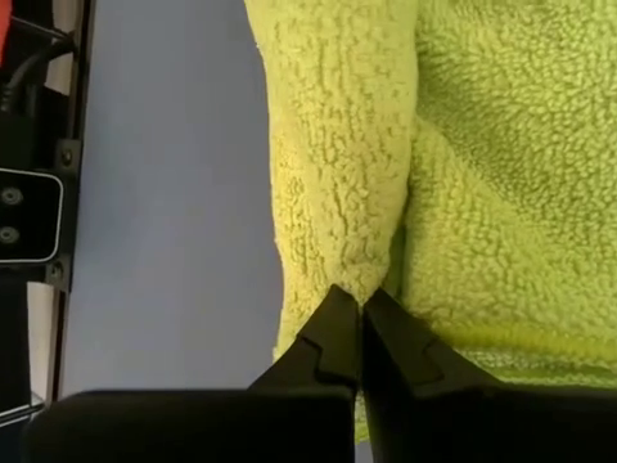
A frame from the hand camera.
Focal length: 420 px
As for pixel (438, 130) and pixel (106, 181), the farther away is pixel (106, 181).
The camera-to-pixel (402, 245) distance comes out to 11.2 cm.
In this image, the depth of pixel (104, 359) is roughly 21.6 cm.
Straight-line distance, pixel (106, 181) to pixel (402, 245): 16.9 cm.
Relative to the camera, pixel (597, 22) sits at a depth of 9.1 cm.
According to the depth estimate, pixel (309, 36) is 10.5 cm from the camera.
